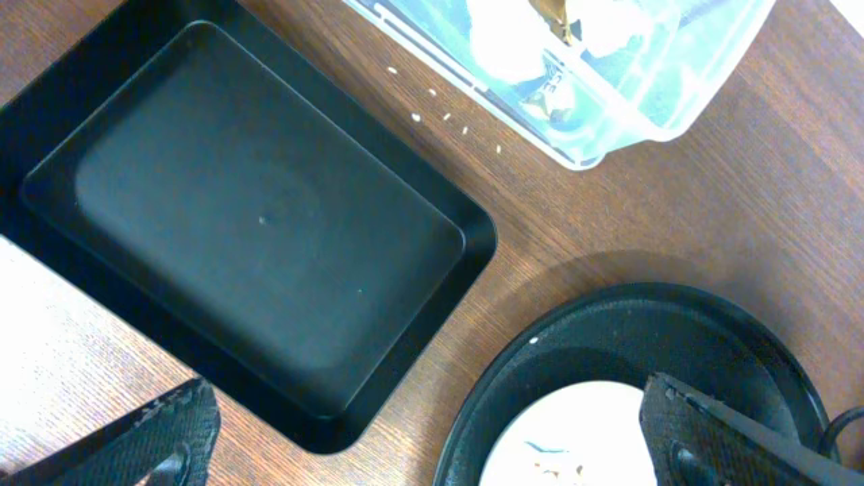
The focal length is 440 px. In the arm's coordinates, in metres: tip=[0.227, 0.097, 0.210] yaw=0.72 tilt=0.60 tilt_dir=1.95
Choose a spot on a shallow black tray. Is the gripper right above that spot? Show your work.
Shallow black tray: at (213, 195)
Spot straight below the gripper: (361, 324)
Gap right in the image ≈ -0.101 m
Gap up in the image ≈ 0.087 m
Image right, in the arm's axes = (cos(yaw), sin(yaw)) = (cos(0.72), sin(0.72)) = (0.752, 0.659)
Image up, in the arm's axes = (-sin(yaw), cos(yaw)) = (-0.659, 0.752)
Move = gap right · image right + gap up · image up = -0.101 · (0.752, 0.659) + 0.087 · (-0.659, 0.752) = (-0.133, -0.001) m
Target = tip + move = (0.227, 0.097) + (-0.133, -0.001) = (0.094, 0.096) m
Distance to move = √((-0.133)² + (-0.001)²) = 0.133 m
Lined up (within 0.02 m)? 0.133 ≥ 0.02, so no
